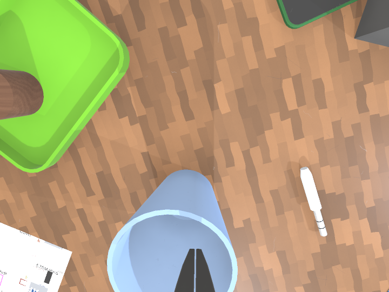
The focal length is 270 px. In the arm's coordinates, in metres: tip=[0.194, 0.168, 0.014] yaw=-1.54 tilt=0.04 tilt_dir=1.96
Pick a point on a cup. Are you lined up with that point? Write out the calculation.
Cup: at (172, 238)
Going straight down, the gripper lands at: (201, 185)
Error right in the picture: about -0.024 m
Error up in the picture: about -0.038 m
Picture right, in the arm's axes = (cos(yaw), sin(yaw)) = (cos(-1.54), sin(-1.54)) = (0.031, -1.000)
Picture up, in the arm's axes = (-sin(yaw), cos(yaw)) = (1.000, 0.031)
Move = error right * picture right + error up * picture up = -0.024 * (0.031, -1.000) + (-0.038) * (1.000, 0.031) = (-0.039, 0.023) m
New position = tip + move = (0.194, 0.168) + (-0.039, 0.023) = (0.155, 0.191) m
Distance to move = sqrt((-0.039)^2 + 0.023^2) = 0.045 m
Lined up (within 0.02 m)? 0.045 >= 0.02, so no
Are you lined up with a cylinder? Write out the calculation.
Cylinder: at (19, 94)
Going straight down, the gripper lands at: (201, 185)
Error right in the picture: about -0.147 m
Error up in the picture: about 0.085 m
Picture right, in the arm's axes = (cos(yaw), sin(yaw)) = (cos(-1.54), sin(-1.54)) = (0.031, -1.000)
Picture up, in the arm's axes = (-sin(yaw), cos(yaw)) = (1.000, 0.031)
Move = error right * picture right + error up * picture up = -0.147 * (0.031, -1.000) + 0.085 * (1.000, 0.031) = (0.080, 0.150) m
New position = tip + move = (0.194, 0.168) + (0.080, 0.150) = (0.274, 0.318) m
Distance to move = sqrt(0.080^2 + 0.150^2) = 0.170 m
Lined up (within 0.02 m)? 0.170 >= 0.02, so no
